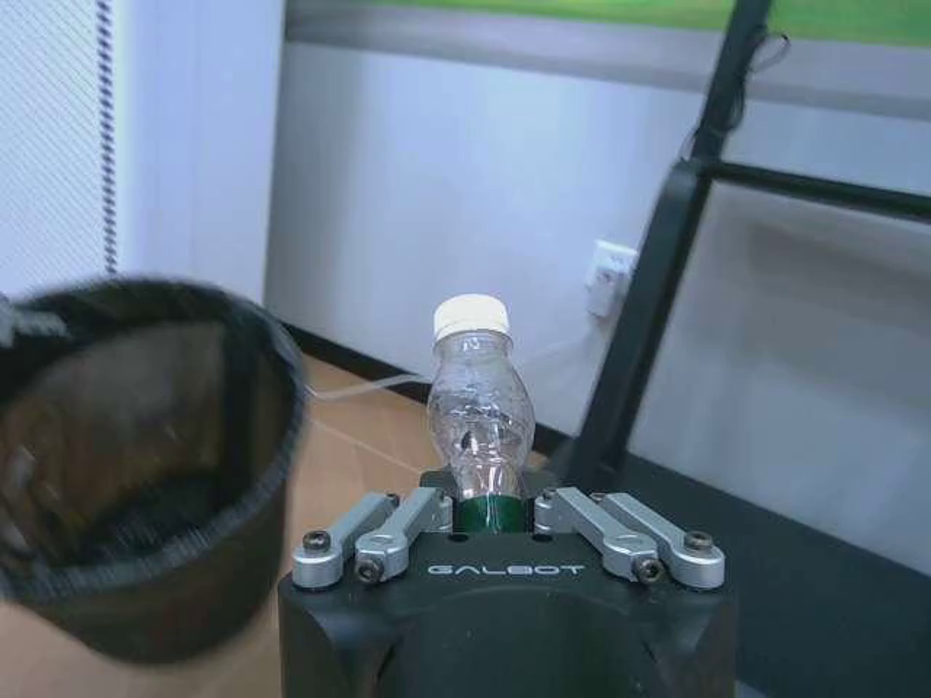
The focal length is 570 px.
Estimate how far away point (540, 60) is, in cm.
98.1
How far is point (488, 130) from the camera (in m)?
1.056
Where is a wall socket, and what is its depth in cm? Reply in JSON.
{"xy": [613, 265], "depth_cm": 99.3}
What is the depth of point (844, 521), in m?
0.924
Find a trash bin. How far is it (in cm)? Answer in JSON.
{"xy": [153, 406], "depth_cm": 45.6}
